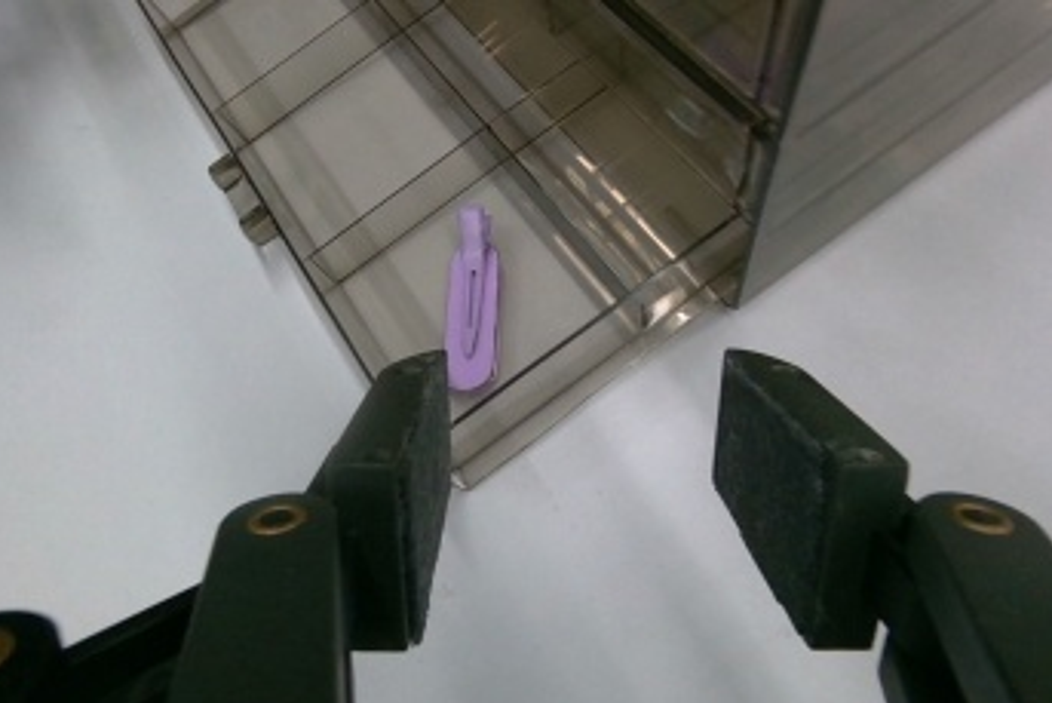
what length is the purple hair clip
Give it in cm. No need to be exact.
5
